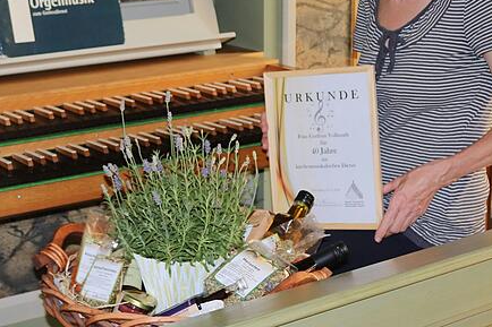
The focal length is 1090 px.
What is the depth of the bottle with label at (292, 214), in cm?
188.6
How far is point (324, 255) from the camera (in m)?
1.709
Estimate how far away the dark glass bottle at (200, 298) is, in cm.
158.0
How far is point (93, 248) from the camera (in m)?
1.717
